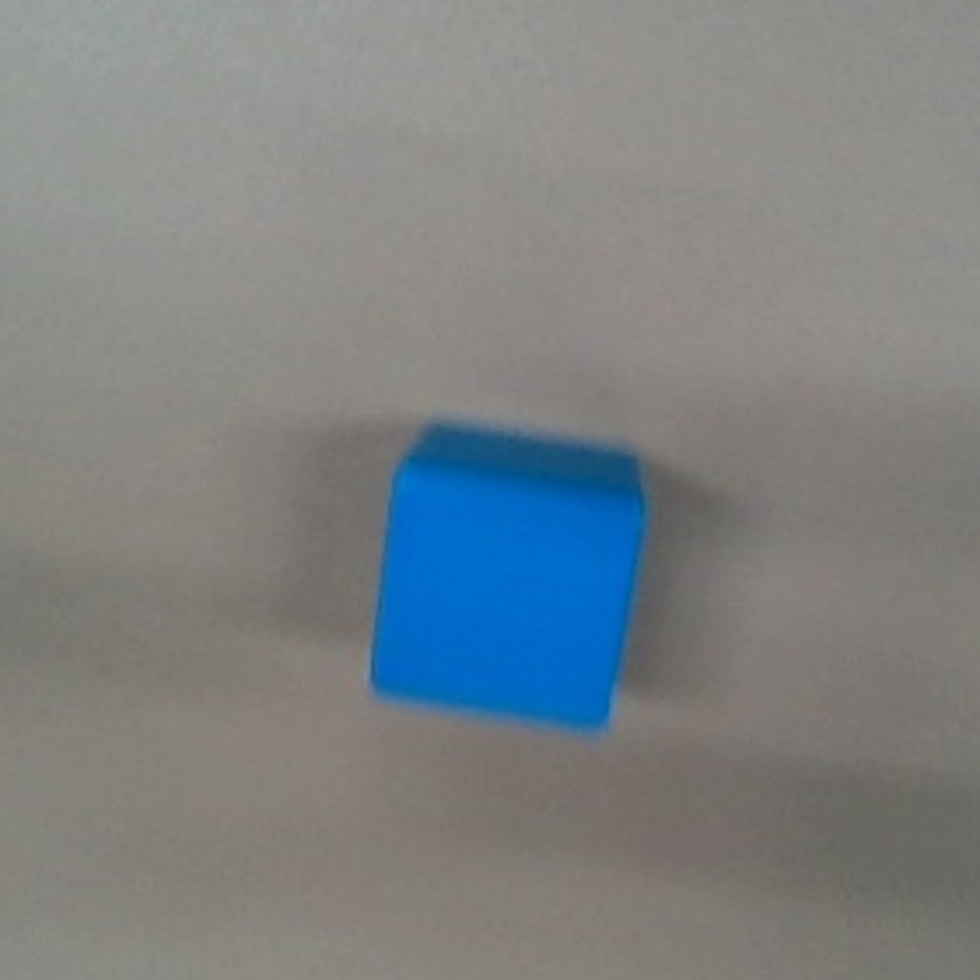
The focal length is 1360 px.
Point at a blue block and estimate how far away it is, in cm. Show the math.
Location: (519, 533)
Opposite edges: (385, 553), (630, 594)
Span in the image = √((630 - 385)² + (594 - 553)²) = 248 px
Physical span ≈ 4.9 cm
Depth = focal length × physical span / span in the image = 1360 × 4.9 / 248 = 26.9 cm
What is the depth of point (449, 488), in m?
0.26
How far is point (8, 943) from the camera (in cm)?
34.9
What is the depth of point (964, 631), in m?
0.32
